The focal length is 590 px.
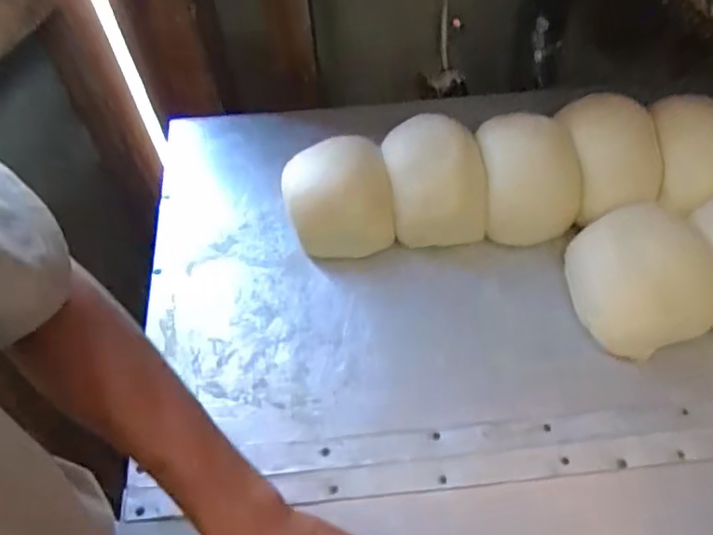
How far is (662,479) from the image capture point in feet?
1.545

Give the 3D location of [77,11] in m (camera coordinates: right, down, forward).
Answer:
(-0.288, -0.265, 0.616)

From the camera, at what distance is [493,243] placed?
1.960 feet

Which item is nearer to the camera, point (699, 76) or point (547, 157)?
point (547, 157)

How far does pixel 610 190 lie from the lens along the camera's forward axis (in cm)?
58.0

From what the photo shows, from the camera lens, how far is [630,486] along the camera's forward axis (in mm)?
468

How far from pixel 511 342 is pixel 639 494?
15.6cm

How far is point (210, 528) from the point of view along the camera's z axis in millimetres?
370

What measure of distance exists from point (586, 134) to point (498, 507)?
356mm

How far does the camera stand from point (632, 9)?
64.6 centimetres

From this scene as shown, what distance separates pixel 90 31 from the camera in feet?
2.068

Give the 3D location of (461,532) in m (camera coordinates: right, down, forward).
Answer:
(0.080, 0.201, 0.451)

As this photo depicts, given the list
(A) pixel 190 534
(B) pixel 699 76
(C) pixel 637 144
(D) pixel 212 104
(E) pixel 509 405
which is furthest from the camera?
(D) pixel 212 104

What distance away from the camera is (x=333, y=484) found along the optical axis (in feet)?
1.562

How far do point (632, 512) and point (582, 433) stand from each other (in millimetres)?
66

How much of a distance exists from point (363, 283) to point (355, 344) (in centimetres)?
6.6

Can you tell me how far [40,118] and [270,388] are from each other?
1.183ft

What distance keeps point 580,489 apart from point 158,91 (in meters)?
0.791

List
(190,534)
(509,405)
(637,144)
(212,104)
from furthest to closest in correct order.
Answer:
(212,104), (637,144), (509,405), (190,534)

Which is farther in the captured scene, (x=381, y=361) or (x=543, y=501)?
(x=381, y=361)

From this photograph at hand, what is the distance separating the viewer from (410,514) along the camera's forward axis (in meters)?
0.461

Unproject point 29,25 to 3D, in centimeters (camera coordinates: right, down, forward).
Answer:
(-32.6, -24.1, 59.4)

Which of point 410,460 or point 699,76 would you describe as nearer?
point 410,460
